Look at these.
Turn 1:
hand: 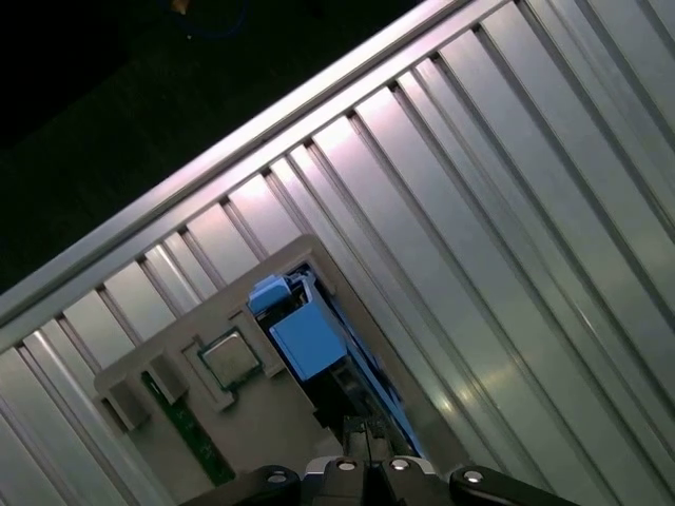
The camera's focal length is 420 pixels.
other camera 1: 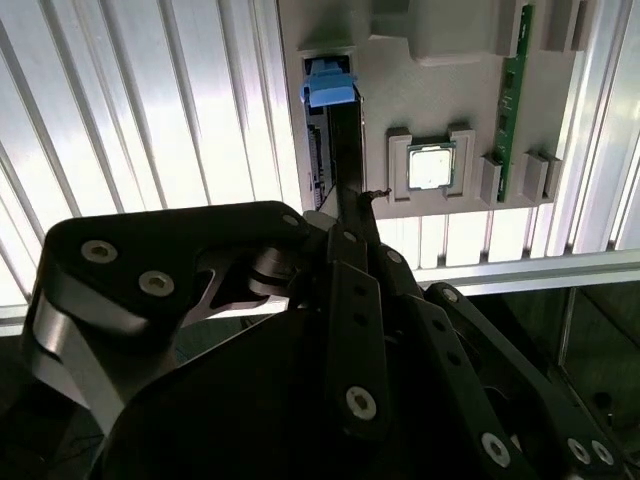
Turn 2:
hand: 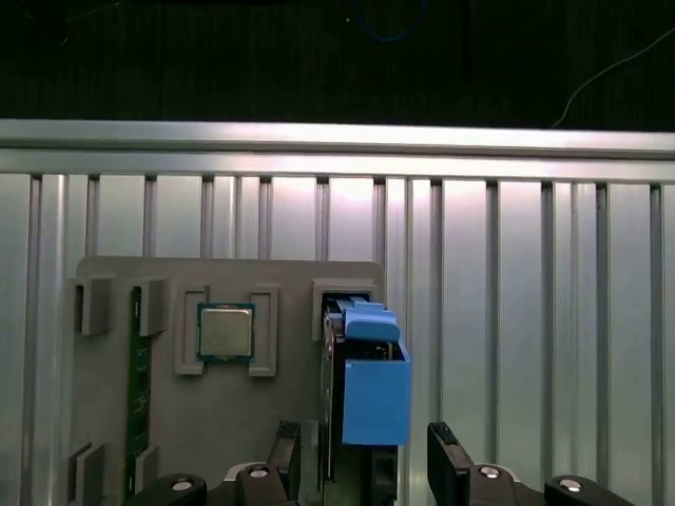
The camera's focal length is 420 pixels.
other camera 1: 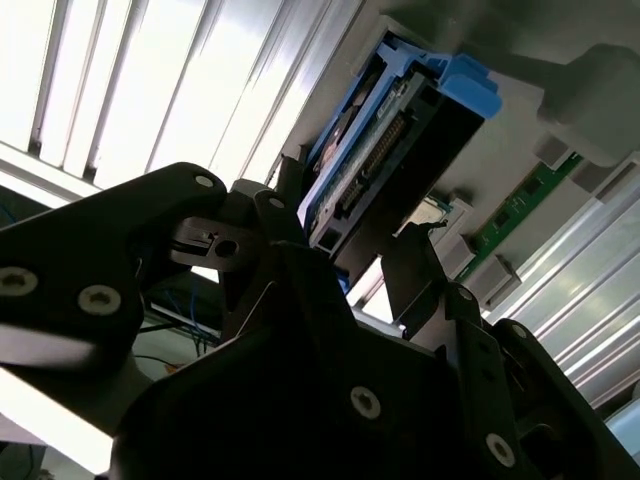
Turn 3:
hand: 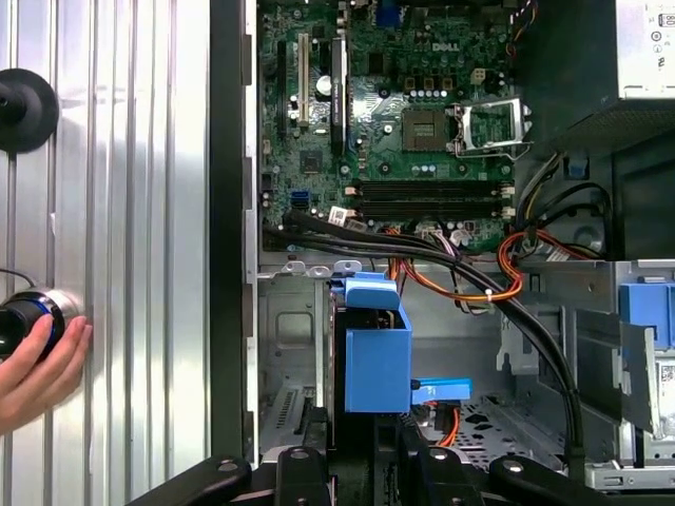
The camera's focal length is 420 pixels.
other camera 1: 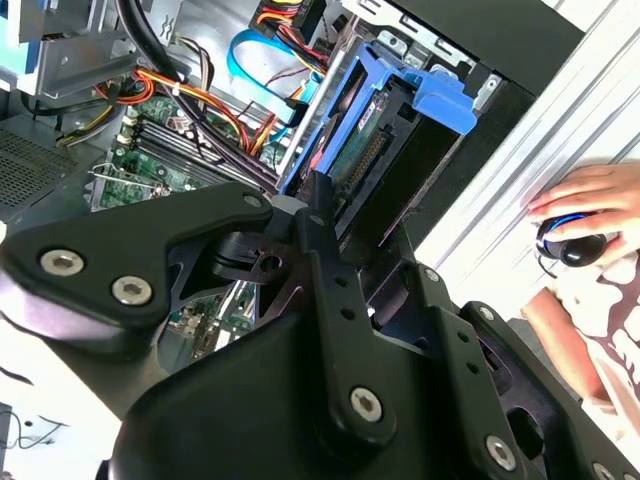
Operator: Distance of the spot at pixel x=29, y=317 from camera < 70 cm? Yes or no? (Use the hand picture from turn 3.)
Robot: yes
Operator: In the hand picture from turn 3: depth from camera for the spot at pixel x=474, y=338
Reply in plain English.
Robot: 42.0 cm.
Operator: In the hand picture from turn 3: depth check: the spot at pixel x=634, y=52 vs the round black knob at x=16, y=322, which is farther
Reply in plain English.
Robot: The round black knob at x=16, y=322 is further.
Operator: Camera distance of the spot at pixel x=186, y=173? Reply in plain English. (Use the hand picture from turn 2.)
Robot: Estimated at 28.6 cm.
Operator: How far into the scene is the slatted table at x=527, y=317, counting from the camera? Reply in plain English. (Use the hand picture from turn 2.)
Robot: Looks like 28.9 cm.
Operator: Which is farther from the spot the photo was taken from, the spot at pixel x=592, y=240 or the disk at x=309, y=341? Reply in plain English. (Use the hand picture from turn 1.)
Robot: My answer is the spot at pixel x=592, y=240.
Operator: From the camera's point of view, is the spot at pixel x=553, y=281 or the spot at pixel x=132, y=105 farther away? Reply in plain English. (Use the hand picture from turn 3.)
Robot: The spot at pixel x=132, y=105 sits farther back.
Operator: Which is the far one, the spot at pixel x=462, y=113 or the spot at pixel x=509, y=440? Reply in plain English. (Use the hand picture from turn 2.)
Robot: The spot at pixel x=462, y=113 is further.
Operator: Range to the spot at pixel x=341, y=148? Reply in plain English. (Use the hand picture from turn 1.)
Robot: The spot at pixel x=341, y=148 sits about 32.2 cm away.
